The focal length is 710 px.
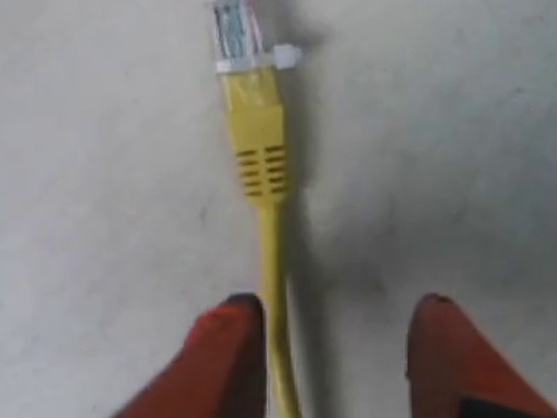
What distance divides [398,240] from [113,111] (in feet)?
0.208

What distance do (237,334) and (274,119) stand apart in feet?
0.165

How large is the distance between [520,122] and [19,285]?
107mm

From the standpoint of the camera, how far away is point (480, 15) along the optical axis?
0.461 ft

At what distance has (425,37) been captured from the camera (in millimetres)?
142

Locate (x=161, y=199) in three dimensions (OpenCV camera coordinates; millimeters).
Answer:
(-24, -2, 148)

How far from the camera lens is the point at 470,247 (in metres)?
0.145

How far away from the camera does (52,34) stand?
0.479 ft

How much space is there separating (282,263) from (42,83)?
60 millimetres

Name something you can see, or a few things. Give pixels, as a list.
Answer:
- cord (282, 379)

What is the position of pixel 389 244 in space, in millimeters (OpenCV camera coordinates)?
(23, 7, 146)

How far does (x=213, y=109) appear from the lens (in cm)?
14.6

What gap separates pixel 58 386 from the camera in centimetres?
15.3

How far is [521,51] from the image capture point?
0.462 feet

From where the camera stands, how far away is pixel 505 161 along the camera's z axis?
14.3 centimetres
